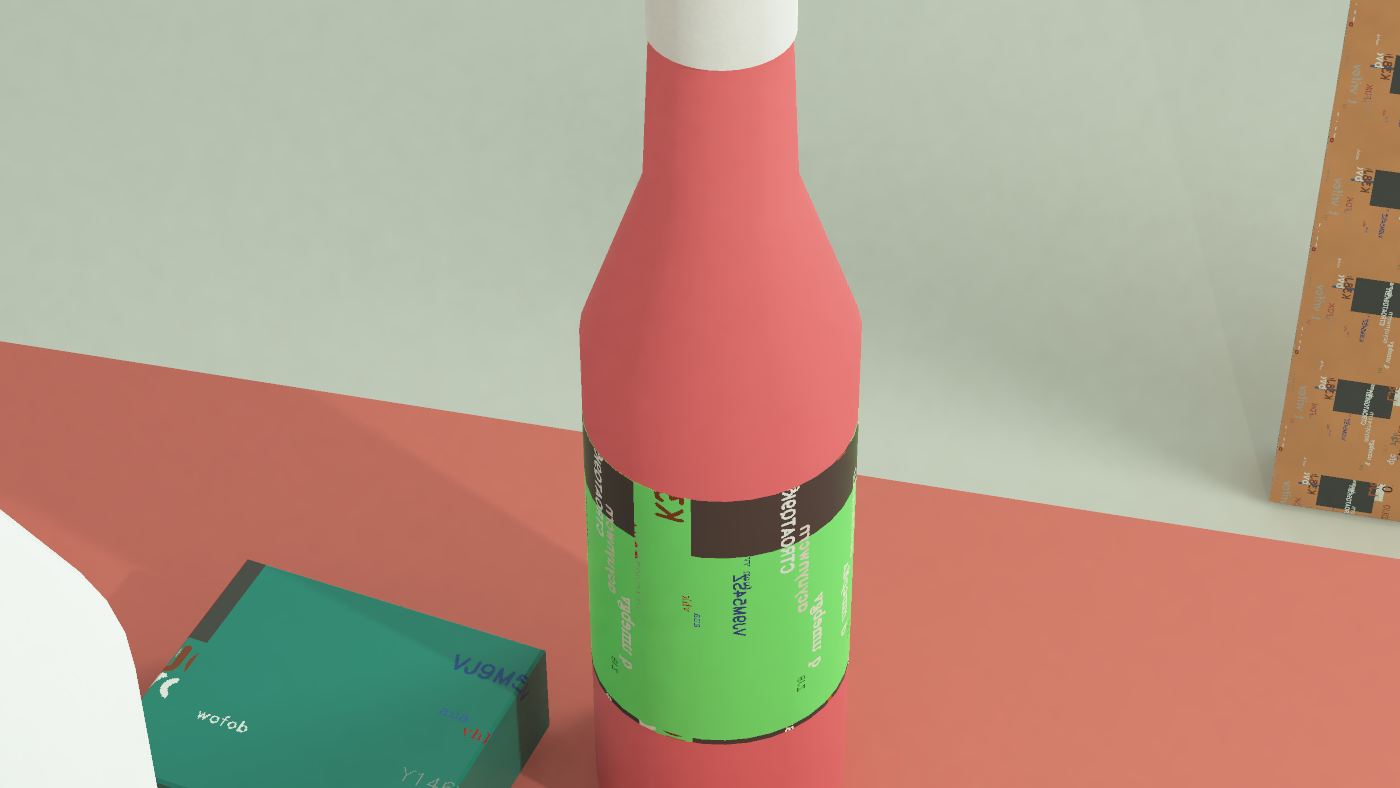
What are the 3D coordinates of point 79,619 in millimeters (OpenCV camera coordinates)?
(-87, 32, 422)

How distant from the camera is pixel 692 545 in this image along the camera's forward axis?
2.095ft

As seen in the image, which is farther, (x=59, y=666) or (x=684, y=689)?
(x=684, y=689)

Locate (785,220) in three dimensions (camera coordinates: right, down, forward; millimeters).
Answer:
(17, -35, 605)

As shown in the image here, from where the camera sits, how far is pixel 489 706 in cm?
70.4

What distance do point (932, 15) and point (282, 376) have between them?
677 millimetres

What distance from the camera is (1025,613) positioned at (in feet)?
2.512

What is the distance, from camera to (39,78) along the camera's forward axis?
8.037ft

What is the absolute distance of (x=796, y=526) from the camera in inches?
25.21

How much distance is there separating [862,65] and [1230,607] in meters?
1.723

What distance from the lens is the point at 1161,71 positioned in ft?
8.041

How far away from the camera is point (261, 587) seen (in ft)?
2.409

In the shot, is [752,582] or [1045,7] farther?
[1045,7]

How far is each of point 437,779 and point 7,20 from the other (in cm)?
194.0

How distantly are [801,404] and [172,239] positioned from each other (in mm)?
1727

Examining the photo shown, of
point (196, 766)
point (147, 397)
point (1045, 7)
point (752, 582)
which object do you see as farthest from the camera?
point (1045, 7)

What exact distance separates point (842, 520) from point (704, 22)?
0.438 feet

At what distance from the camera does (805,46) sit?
2.480 meters

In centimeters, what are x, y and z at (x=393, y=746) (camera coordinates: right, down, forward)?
(-7.1, 8.2, 69.5)

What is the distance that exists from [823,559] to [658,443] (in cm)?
5.4

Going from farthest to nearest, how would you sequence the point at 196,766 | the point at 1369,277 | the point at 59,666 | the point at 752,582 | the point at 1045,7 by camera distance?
1. the point at 1045,7
2. the point at 1369,277
3. the point at 196,766
4. the point at 752,582
5. the point at 59,666

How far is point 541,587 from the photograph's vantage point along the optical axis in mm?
773
